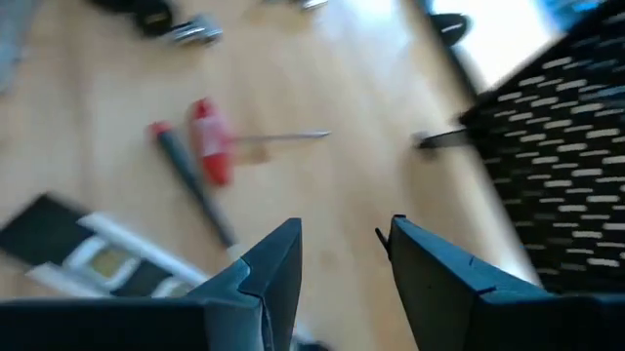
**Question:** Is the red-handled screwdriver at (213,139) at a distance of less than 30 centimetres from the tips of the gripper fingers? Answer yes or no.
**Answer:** yes

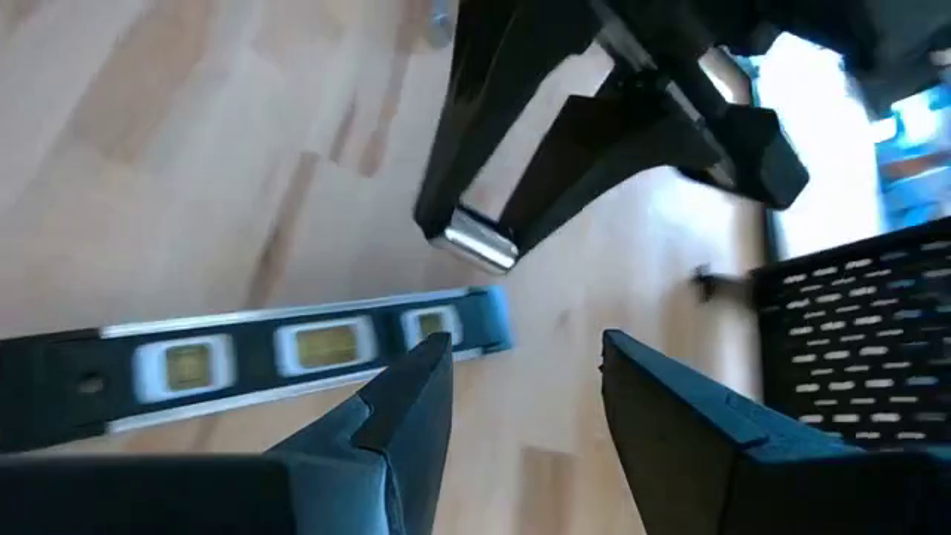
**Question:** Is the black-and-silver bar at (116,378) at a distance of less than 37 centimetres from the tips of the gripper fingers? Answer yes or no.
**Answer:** yes

